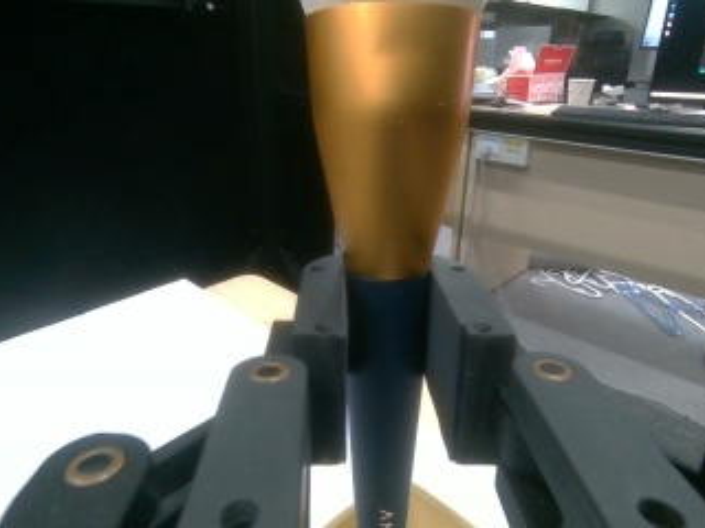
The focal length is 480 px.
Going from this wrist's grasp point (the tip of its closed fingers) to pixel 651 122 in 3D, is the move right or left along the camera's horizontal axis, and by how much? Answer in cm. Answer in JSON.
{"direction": "right", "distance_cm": 55.9}

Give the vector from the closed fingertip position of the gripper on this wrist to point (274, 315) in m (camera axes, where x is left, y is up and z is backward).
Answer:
(0.094, -0.051, -0.423)

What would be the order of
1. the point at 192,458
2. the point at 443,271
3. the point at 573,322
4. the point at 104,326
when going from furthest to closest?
the point at 573,322
the point at 104,326
the point at 443,271
the point at 192,458

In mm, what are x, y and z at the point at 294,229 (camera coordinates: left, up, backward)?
(175, 102, -1433)

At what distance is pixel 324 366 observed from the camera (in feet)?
0.240

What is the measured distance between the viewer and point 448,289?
0.279 feet

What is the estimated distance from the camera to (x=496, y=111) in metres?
1.024

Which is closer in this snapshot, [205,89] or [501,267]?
[205,89]

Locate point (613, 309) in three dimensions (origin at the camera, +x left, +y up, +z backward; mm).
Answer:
(-1041, -180, -1929)

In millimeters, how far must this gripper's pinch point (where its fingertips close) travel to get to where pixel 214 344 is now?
378

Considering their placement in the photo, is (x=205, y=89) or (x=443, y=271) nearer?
(x=443, y=271)

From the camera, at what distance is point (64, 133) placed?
95.8cm

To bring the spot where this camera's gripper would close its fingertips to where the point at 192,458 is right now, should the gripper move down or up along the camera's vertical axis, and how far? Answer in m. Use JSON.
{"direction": "down", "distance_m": 0.020}

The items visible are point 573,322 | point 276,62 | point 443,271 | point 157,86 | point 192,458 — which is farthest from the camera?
point 573,322

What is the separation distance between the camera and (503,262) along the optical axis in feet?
6.566

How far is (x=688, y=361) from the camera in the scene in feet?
5.310

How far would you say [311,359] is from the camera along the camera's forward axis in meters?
0.073

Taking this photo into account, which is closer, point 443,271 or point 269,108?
point 443,271

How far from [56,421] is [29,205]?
74.5cm

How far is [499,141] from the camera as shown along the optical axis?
1.509m

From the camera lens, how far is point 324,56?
0.077 meters

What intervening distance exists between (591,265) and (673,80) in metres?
0.674

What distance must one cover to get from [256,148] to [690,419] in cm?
145.0

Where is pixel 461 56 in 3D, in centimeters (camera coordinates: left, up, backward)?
(-1.7, 3.3, -7.6)

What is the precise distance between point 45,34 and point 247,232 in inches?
26.98

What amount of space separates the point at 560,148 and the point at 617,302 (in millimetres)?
893

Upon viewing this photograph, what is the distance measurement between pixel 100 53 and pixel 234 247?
0.592 metres
